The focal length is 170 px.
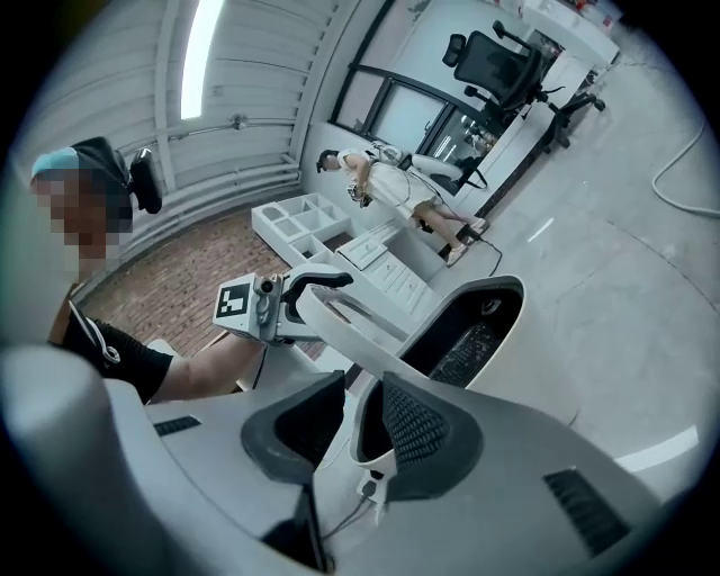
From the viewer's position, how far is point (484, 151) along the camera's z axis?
4.262 ft

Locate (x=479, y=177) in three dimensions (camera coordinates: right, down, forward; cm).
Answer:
(120.0, -114.1, 136.4)

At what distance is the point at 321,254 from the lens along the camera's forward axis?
1.635m

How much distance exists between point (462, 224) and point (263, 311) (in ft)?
6.995

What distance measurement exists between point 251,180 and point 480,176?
2.839 metres

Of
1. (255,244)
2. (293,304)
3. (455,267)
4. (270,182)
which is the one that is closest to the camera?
(293,304)

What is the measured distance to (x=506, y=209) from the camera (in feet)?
3.304

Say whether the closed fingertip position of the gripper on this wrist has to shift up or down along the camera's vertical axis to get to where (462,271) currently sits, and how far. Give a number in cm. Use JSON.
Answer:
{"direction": "up", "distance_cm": 16.1}

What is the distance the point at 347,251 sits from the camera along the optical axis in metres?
1.204

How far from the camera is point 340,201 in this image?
2.459m

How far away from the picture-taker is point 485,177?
1331mm

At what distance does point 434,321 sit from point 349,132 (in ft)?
9.140

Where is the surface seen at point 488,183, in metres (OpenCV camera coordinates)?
(1.287, -1.066, 1.346)

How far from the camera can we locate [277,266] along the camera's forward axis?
169.8cm

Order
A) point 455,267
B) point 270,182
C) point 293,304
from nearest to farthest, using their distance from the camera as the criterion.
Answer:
point 293,304
point 455,267
point 270,182

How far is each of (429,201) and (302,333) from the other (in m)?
1.551

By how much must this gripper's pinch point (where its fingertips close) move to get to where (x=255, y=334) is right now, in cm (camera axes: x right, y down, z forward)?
(-14.1, 1.2, 10.0)

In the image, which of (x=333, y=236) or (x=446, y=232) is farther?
(x=333, y=236)

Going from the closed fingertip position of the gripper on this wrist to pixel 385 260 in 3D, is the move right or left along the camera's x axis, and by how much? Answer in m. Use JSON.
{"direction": "right", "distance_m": 0.181}

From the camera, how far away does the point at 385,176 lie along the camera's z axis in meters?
1.348

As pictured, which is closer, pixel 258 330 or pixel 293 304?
pixel 258 330

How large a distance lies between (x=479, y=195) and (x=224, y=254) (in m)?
2.796

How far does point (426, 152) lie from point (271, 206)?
2007mm

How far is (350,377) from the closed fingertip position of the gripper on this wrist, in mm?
1418

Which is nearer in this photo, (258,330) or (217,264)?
(258,330)

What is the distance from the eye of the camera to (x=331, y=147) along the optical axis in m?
2.055

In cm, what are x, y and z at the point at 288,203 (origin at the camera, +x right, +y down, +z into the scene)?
(-94.1, -106.2, 189.9)
